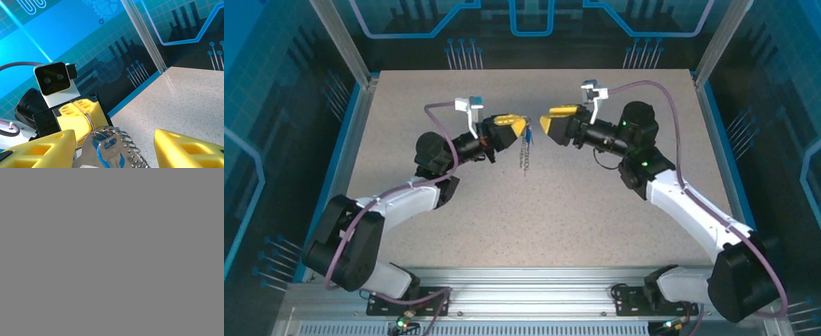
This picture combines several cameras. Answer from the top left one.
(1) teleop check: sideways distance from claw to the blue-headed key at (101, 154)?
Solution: 0.4 inches left.
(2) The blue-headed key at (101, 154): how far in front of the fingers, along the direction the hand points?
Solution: Around 0.6 inches.
